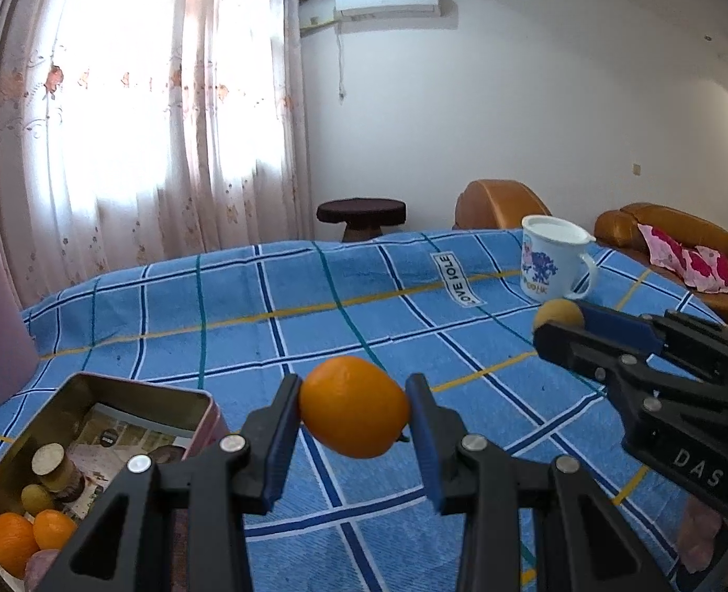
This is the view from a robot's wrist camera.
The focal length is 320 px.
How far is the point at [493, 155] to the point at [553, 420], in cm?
244.0 cm
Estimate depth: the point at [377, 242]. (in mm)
413 mm
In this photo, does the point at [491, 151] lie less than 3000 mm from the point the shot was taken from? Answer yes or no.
yes
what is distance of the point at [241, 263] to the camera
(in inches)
14.4 in
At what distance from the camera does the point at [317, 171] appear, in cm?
242.8 cm
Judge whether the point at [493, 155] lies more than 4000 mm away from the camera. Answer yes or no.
no
